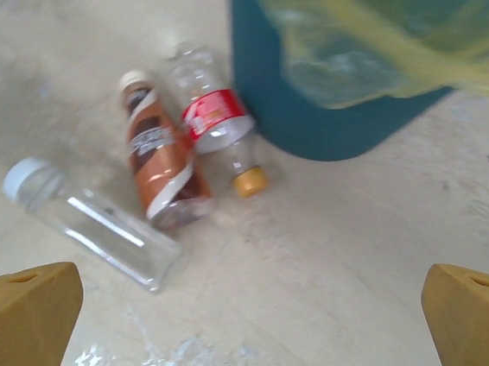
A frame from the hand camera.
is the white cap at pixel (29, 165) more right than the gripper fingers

No

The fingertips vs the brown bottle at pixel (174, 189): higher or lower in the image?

In the image, the fingertips appear lower than the brown bottle at pixel (174, 189).

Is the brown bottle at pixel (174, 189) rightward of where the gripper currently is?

No

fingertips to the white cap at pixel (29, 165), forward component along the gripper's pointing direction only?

17.5 centimeters more.

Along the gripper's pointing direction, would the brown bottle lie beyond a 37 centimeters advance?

No

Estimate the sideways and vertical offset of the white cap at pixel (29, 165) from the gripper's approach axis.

The alignment correction needed for the white cap at pixel (29, 165) in the gripper's frame is 18.4 centimeters left and 5.9 centimeters down.

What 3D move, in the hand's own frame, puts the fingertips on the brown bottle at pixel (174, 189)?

It's 6.2 centimeters left, 7.2 centimeters down and 15.9 centimeters forward.

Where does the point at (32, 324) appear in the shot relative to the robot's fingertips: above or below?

The point at (32, 324) appears below the robot's fingertips in the shot.

